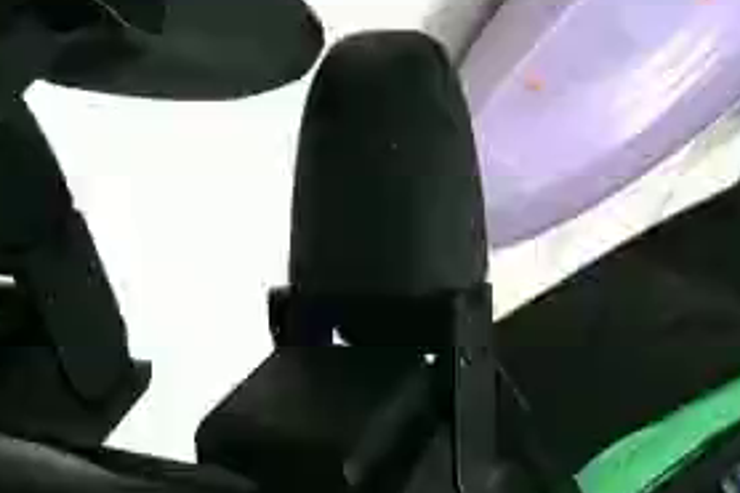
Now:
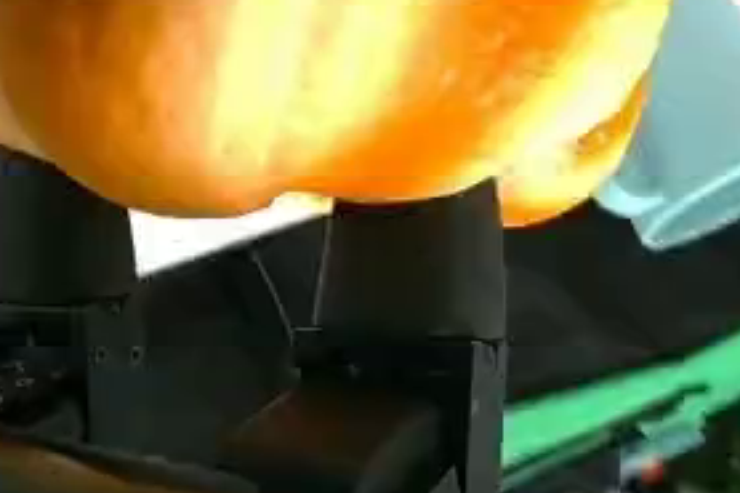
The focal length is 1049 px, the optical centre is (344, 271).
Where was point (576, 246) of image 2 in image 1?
[725, 245]
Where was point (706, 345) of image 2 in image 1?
out of view
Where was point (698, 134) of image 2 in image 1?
out of view
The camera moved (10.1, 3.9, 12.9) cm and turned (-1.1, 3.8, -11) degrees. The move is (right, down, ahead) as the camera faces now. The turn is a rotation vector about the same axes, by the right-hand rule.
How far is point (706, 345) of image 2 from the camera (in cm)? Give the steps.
In image 1: out of view, so can't triangulate
Depth ~ 87.2 cm
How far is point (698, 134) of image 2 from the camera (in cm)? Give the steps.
In image 1: out of view, so can't triangulate
Depth ~ 36.6 cm
